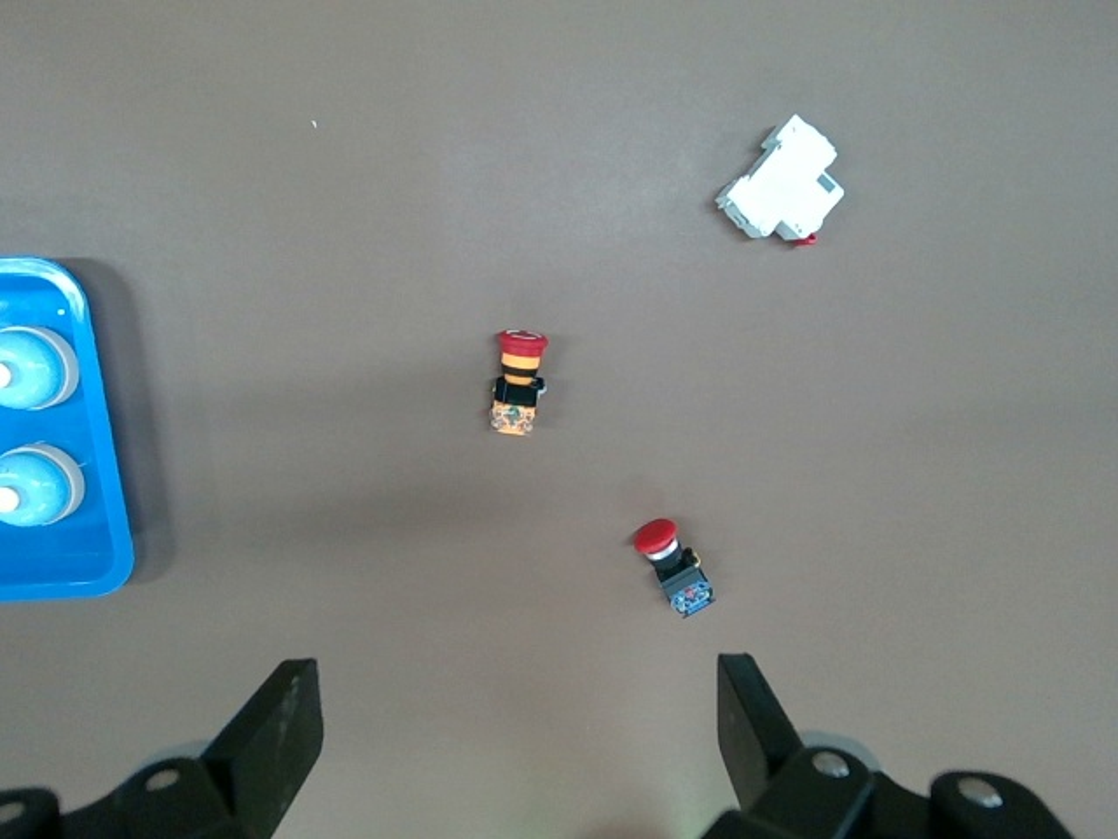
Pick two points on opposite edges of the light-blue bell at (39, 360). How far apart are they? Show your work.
Real size ~ 6.0 cm
Edges: (39, 327), (39, 408)
Size in the image = 408 - 327 = 81 px
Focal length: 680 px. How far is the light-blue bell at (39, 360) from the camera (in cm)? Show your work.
Distance = focal length * real size / size in the image = 680 * 6.0 / 81 = 50.4 cm
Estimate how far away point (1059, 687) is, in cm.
62.6
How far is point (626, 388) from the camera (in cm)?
54.8
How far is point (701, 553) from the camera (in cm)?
58.2
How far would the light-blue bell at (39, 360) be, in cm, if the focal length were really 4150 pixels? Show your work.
Distance = focal length * real size / size in the image = 4150 * 6.0 / 81 = 307.4 cm
